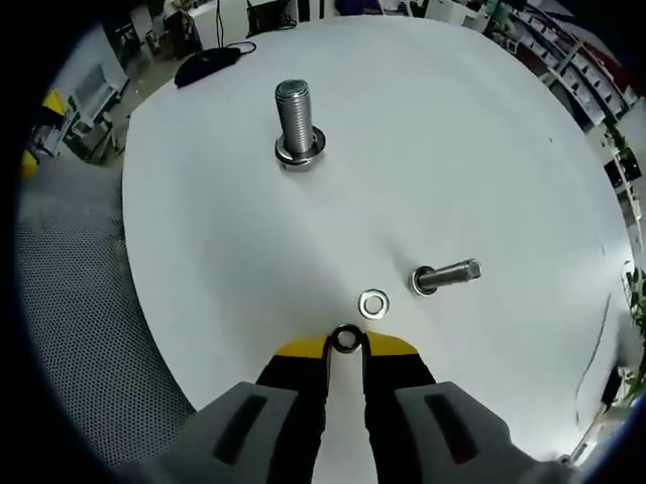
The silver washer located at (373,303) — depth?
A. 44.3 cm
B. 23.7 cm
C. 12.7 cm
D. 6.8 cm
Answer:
C. 12.7 cm
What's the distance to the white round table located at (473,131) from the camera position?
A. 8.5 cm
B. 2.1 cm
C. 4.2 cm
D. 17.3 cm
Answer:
D. 17.3 cm
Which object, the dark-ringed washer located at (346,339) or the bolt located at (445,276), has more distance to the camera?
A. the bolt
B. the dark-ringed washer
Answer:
B. the dark-ringed washer
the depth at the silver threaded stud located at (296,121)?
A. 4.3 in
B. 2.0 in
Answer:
A. 4.3 in
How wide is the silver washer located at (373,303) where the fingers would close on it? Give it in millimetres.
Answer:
19 mm
